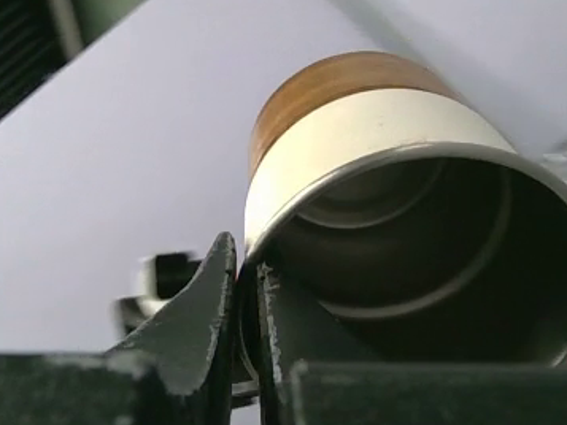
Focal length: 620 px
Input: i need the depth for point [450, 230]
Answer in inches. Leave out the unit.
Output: 7
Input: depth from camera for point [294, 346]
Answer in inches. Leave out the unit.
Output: 3
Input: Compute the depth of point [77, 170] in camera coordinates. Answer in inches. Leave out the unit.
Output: 37
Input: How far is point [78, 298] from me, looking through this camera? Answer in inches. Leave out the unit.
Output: 36
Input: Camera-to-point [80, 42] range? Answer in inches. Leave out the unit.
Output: 116
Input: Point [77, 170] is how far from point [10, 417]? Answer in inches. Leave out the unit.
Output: 37
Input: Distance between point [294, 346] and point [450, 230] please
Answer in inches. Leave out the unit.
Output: 4
